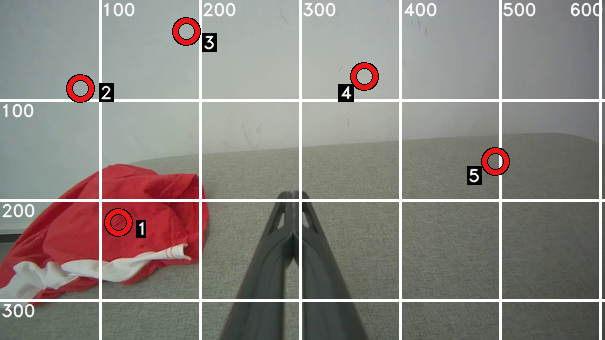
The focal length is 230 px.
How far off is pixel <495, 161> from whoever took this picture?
37.7 centimeters.
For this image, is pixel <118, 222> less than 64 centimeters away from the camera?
Yes.
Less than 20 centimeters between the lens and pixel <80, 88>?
No.
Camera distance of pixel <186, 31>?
46.6 centimeters.
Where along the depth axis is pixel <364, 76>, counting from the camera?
53.2 centimeters.
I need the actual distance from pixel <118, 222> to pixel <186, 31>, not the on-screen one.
39.4 centimeters.
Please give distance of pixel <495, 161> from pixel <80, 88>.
86.0 centimeters.
